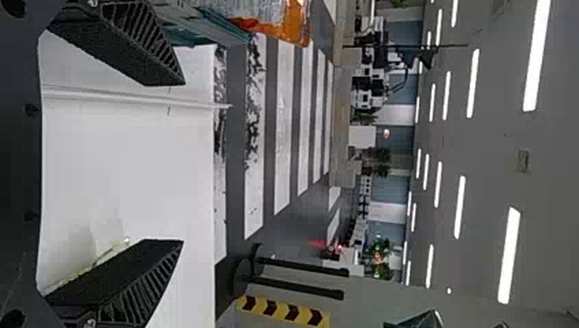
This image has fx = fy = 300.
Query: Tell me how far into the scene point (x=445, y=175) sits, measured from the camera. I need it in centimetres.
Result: About 728.8 cm.
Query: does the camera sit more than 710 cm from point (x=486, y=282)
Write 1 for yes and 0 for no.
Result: 0
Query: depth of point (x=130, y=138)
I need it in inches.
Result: About 16.8 in.
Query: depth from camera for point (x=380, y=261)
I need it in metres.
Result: About 10.063 m.
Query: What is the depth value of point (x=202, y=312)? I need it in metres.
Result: About 0.634 m.
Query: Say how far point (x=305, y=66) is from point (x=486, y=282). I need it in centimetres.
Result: About 400.4 cm.
